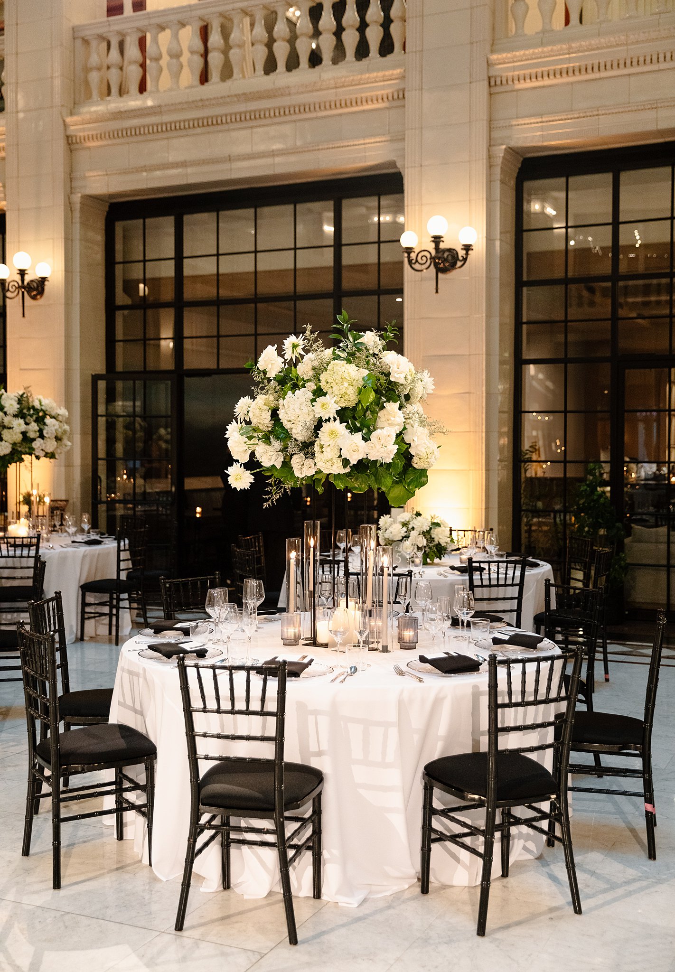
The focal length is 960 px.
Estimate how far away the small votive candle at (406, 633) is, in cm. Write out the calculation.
Endpoints: (407, 613), (407, 649)
True span ≈ 16.7 cm
Span in the image = 649 - 613 = 36 px
Distance = focal length · true span / span in the image = 960 · 16.7 / 36 = 445.3 cm
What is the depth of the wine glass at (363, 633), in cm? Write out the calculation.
Endpoints: (362, 604), (359, 670)
True span ≈ 30.3 cm
Span in the image = √((362 - 359)² + (670 - 604)²) = 66 px
Distance = focal length · true span / span in the image = 960 · 30.3 / 66 = 440.7 cm
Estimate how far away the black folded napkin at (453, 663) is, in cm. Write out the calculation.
Endpoints: (420, 662), (479, 660)
True span ≈ 23.9 cm
Span in the image = √((479 - 420)² + (662 - 660)²) = 59 px
Distance = focal length · true span / span in the image = 960 · 23.9 / 59 = 388.9 cm
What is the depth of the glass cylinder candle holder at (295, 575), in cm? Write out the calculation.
Endpoints: (293, 538), (294, 612)
True span ≈ 35.1 cm
Span in the image = √((294 - 293)² + (612 - 538)²) = 74 px
Distance = focal length · true span / span in the image = 960 · 35.1 / 74 = 455.4 cm
